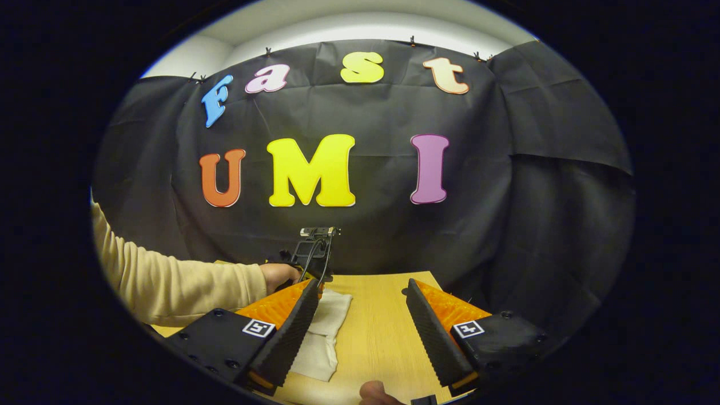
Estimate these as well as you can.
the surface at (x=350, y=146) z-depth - 704 millimetres
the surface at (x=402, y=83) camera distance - 665 millimetres
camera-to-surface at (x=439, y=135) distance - 682 millimetres
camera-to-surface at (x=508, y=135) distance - 647 millimetres
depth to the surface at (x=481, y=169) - 693 millimetres
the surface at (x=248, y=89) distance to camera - 657 millimetres
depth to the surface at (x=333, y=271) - 800 millimetres
